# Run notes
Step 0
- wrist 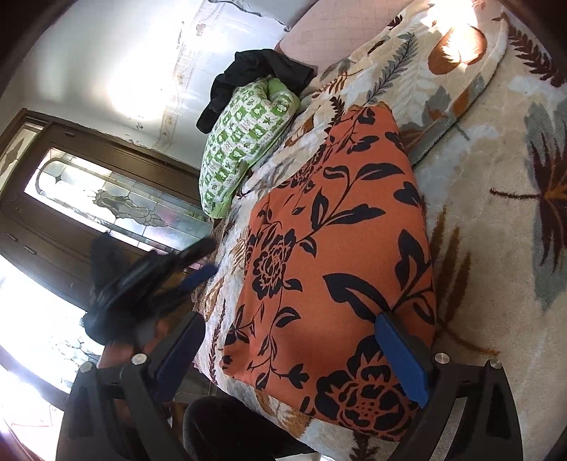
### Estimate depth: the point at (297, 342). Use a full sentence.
The point at (297, 342) sits 5.8 in from the camera.

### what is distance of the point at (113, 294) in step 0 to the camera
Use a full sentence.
The z-distance from the camera to the point at (113, 294) in step 0 is 5.8 in.

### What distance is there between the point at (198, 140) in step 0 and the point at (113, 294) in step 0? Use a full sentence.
As the crow flies, the point at (198, 140) in step 0 to the point at (113, 294) in step 0 is 49.1 in.

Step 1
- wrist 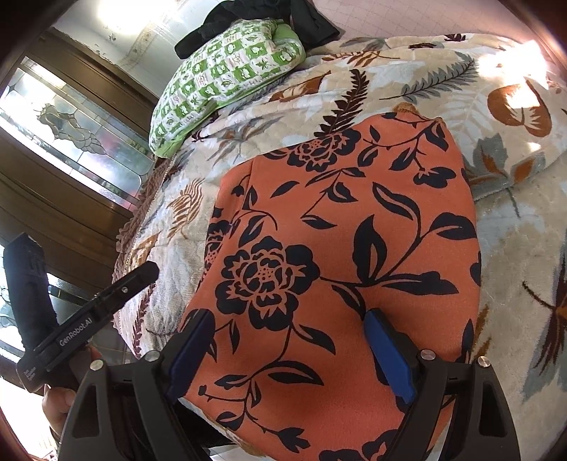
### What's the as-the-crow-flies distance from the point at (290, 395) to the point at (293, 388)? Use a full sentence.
The distance of the point at (290, 395) from the point at (293, 388) is about 0.2 in.

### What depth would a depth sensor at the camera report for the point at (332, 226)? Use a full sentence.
Measured from the camera, the point at (332, 226) is 5.5 in away.

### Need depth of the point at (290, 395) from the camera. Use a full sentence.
The depth of the point at (290, 395) is 4.3 in.

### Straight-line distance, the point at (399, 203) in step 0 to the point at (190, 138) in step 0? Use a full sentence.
The point at (399, 203) in step 0 and the point at (190, 138) in step 0 sit about 52.9 in from each other.

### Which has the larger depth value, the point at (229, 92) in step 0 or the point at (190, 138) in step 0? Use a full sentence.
Out of the point at (229, 92) in step 0 and the point at (190, 138) in step 0, the one further from the camera is the point at (190, 138) in step 0.

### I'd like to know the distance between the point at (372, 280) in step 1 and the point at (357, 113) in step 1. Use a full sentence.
The straight-line distance between the point at (372, 280) in step 1 and the point at (357, 113) in step 1 is 9.8 in.

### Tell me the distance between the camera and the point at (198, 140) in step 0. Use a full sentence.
The distance between the lens and the point at (198, 140) in step 0 is 43.8 in.

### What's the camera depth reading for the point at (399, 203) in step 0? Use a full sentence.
Seen from the camera, the point at (399, 203) in step 0 lies at a depth of 4.8 in.

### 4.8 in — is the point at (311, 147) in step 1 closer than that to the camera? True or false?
false

